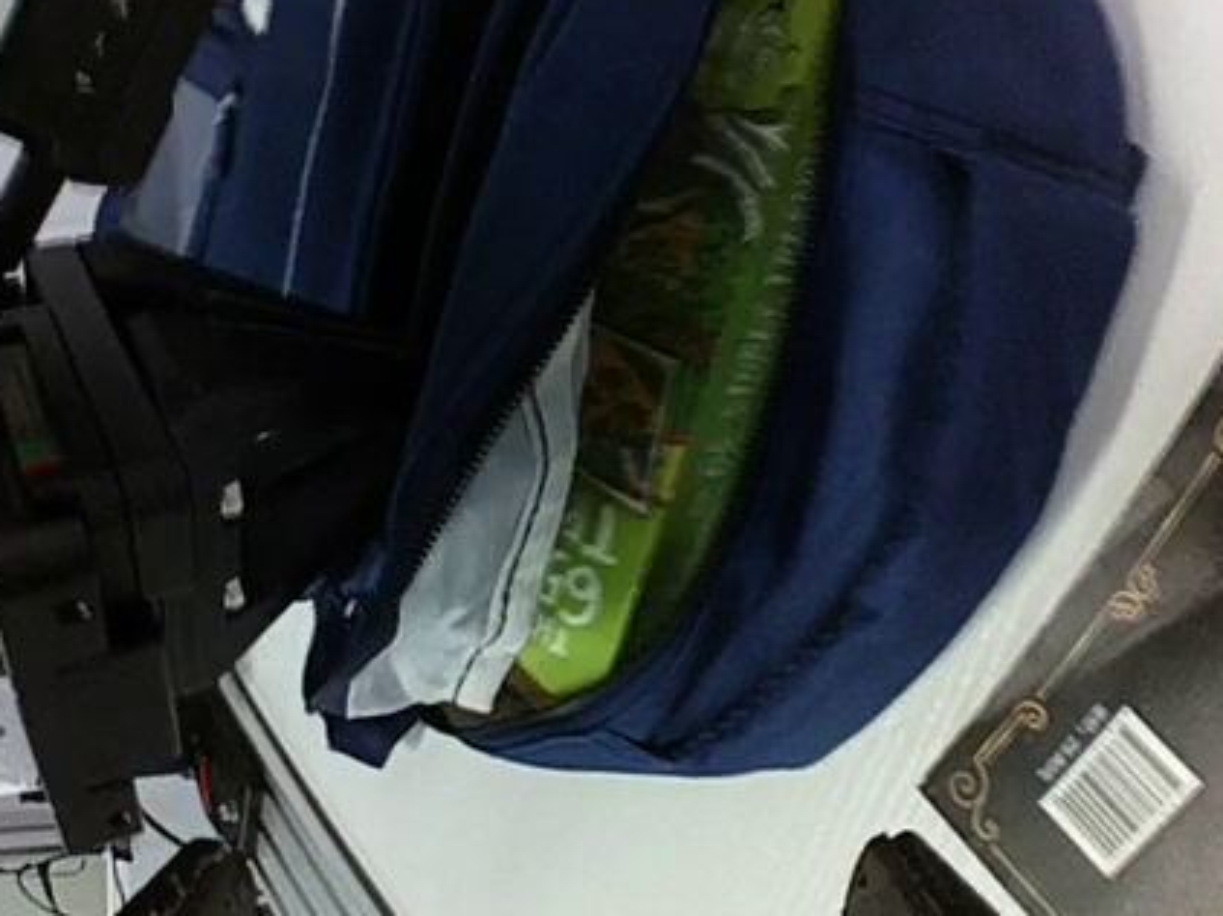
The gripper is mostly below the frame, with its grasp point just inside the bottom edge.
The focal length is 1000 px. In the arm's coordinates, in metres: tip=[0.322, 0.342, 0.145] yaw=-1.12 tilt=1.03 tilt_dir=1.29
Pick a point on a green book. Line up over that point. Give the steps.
Green book: at (670, 355)
Where the gripper would land: (1093, 694)
Gap right in the picture ≈ -0.050 m
Gap up in the picture ≈ 0.069 m
Picture right, in the arm's axes = (cos(yaw), sin(yaw)) = (cos(-1.12), sin(-1.12)) = (0.436, -0.900)
Picture up, in the arm's axes = (-sin(yaw), cos(yaw)) = (0.900, 0.436)
Move = gap right × picture right + gap up × picture up = -0.050 × (0.436, -0.900) + 0.069 × (0.900, 0.436) = (0.040, 0.075) m
Goal = tip + move = (0.322, 0.342) + (0.040, 0.075) = (0.362, 0.417) m
Distance to move = √(0.040² + 0.075²) = 0.085 m
Already lined up (within 0.02 m)? 0.085 ≥ 0.02, so no
